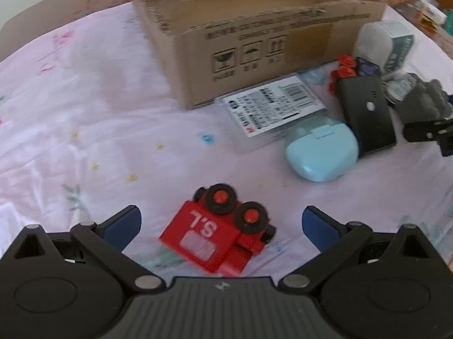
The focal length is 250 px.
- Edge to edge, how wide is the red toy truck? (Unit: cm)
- Looks like 4.9 centimeters.
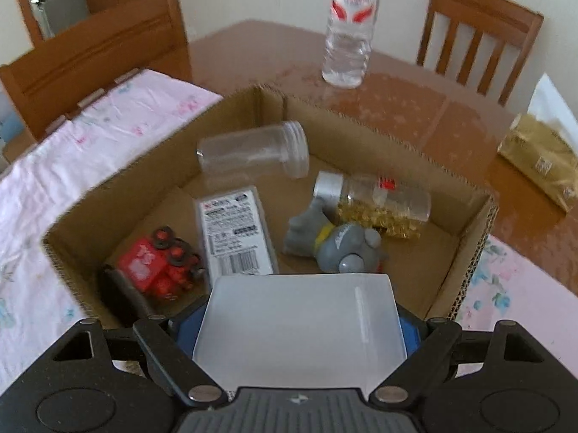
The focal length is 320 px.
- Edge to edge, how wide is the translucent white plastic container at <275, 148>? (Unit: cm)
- Looks like 4.0 centimeters.
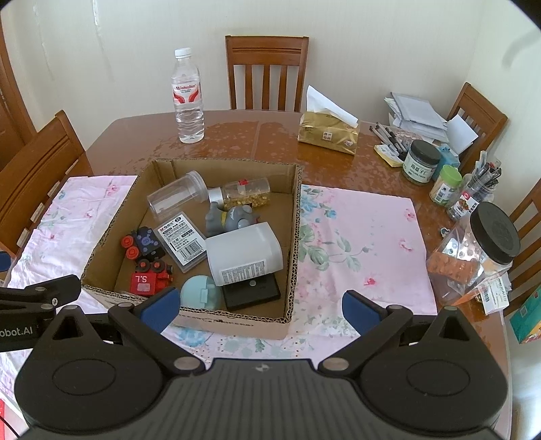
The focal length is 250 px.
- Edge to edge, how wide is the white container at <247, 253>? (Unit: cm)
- Looks like 8.2 centimeters.
